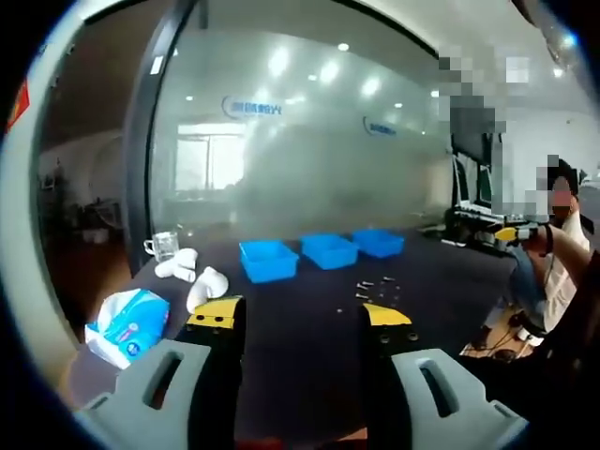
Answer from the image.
From point (224, 94), how far is point (404, 143)? Give it in centimetres. Answer in JSON. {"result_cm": 95.2}
Now find how far point (196, 273) is from point (327, 52). Give it in centimetres. Answer in JSON. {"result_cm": 108.2}
the camera and point (174, 86) less than 30 centimeters apart? Answer in JSON. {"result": false}
